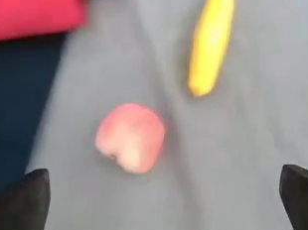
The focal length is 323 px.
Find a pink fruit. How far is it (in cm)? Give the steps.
Location: (130, 137)
Opposite edges: (106, 116), (159, 155)
Apparent size = √((159 - 106)² + (155 - 116)²) = 66 px
Physical size ≈ 3.2 cm
Distance = focal length · physical size / apparent size = 323 · 3.2 / 66 = 15.7 cm
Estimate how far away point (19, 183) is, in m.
0.09
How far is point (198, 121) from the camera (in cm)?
17.5
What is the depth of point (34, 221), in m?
0.09
